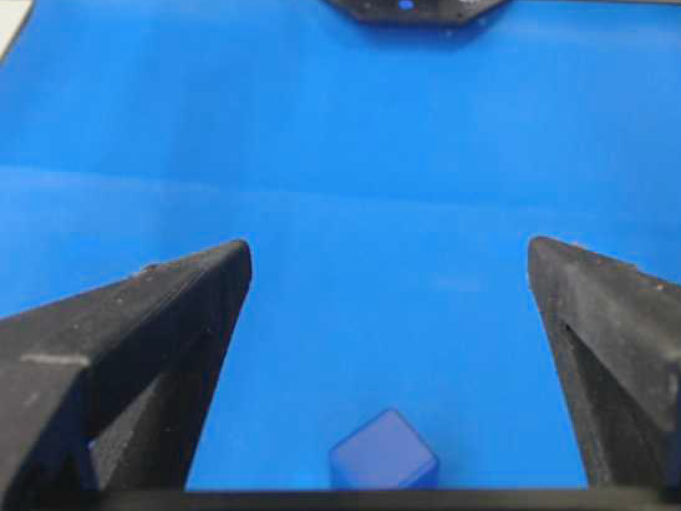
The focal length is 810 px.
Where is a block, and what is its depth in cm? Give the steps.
Location: (382, 451)
Opposite edges: (331, 449), (430, 449)
Size in the image = 430 - 331 = 99 px
True size ~ 4.4 cm
Distance = focal length * true size / size in the image = 810 * 4.4 / 99 = 36.0 cm
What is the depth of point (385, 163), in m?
0.559
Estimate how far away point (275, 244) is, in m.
0.505
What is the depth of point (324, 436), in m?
0.422
